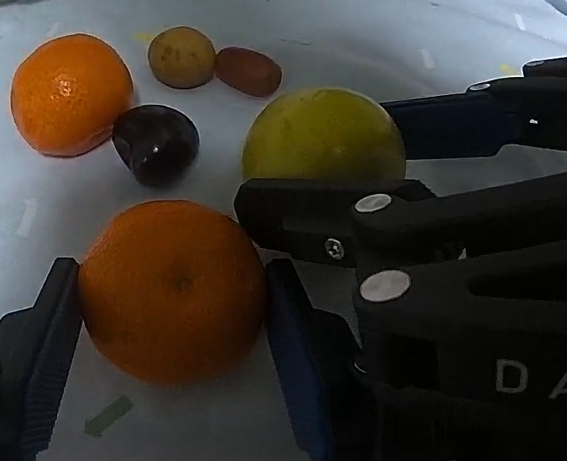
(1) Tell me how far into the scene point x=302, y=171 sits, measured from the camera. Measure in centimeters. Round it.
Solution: Roughly 12 cm.
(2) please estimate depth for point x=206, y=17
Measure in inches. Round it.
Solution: I'd say 9 in.
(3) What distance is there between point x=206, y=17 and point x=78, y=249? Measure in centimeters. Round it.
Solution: My estimate is 14 cm.
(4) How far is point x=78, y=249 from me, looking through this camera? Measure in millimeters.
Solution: Approximately 142 mm.
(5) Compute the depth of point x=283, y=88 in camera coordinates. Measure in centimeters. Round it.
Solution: The camera is 19 cm from point x=283, y=88.
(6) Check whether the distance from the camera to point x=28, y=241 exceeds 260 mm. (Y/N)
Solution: N
